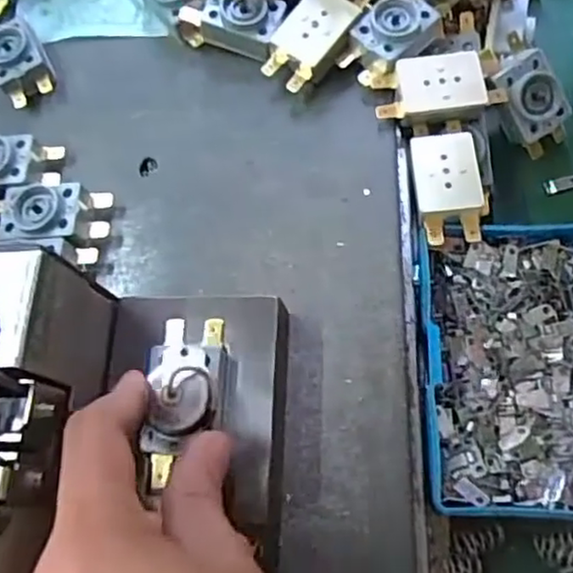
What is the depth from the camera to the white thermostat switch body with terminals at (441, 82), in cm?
29.9
